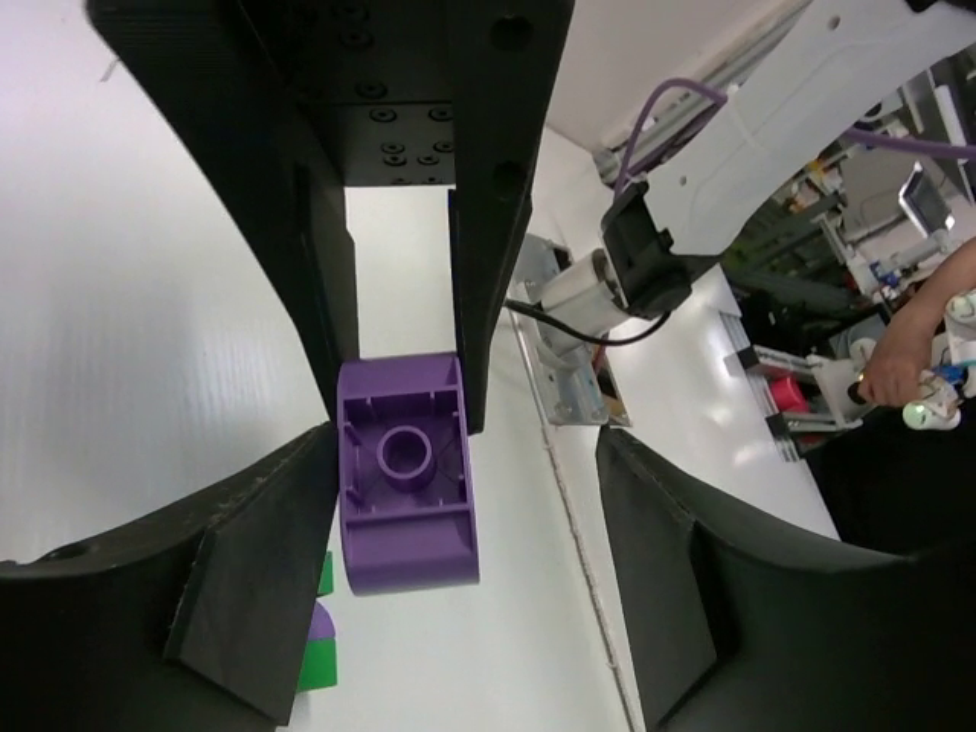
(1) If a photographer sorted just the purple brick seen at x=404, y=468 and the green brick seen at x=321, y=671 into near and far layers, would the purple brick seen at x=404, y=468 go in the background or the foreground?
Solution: The foreground.
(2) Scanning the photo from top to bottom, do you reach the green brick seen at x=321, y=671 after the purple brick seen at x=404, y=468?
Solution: Yes.
